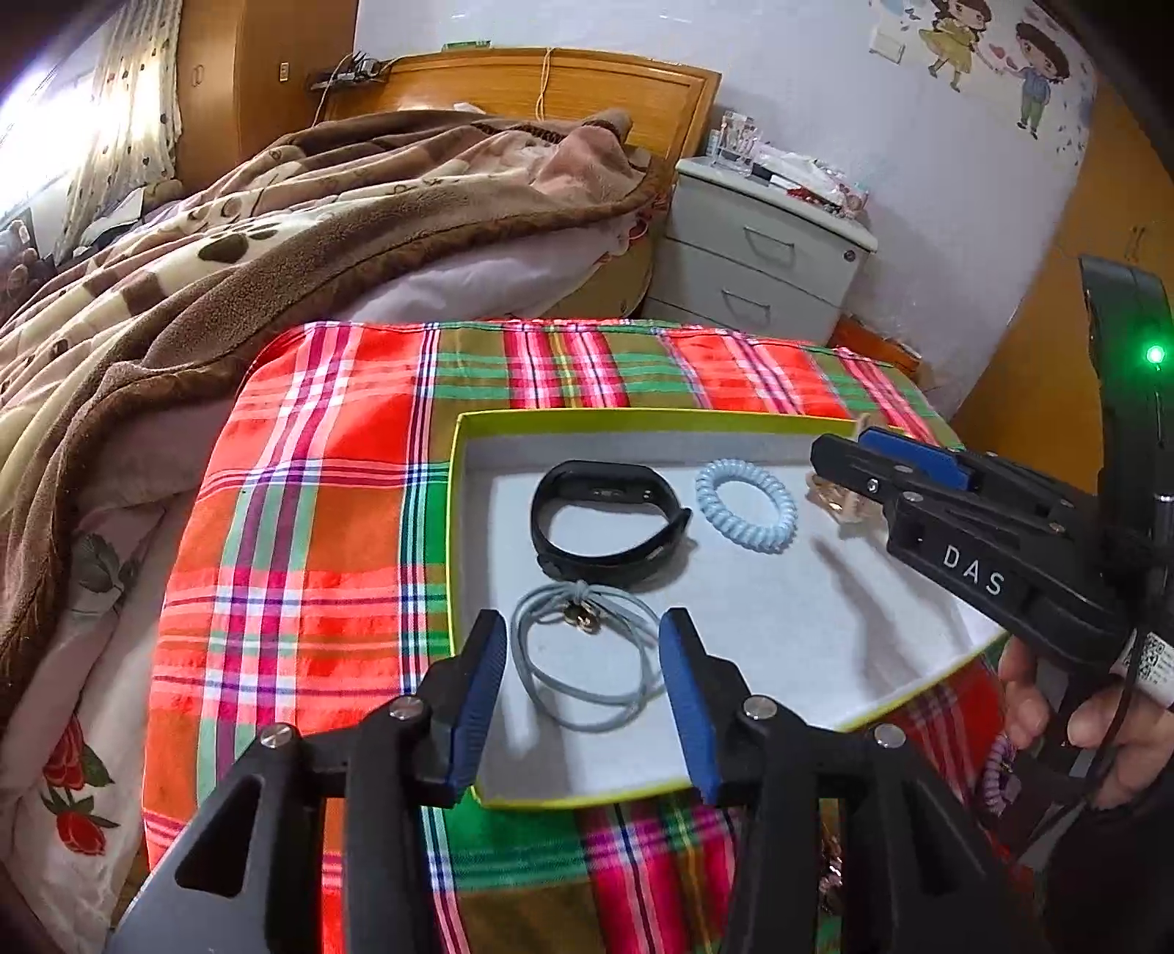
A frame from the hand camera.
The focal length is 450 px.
Comparing the black wristband with the brown blanket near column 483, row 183, the nearer to the camera is the black wristband.
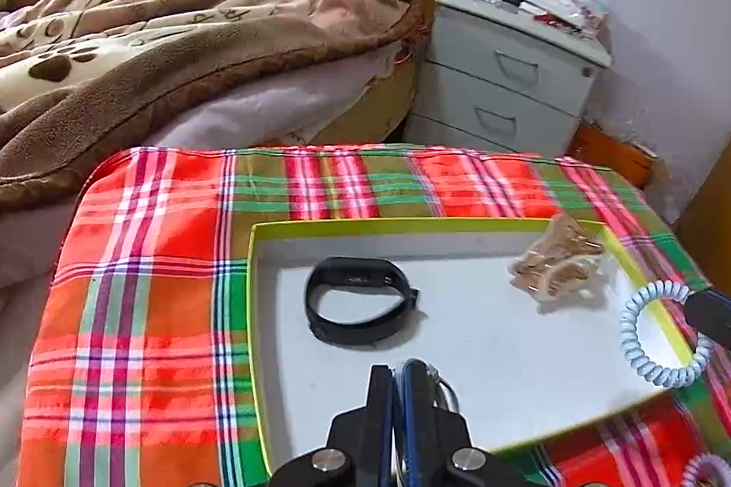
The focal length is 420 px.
Comparing the yellow-rimmed white tray with the plaid cloth, the nearer to the camera is the plaid cloth.
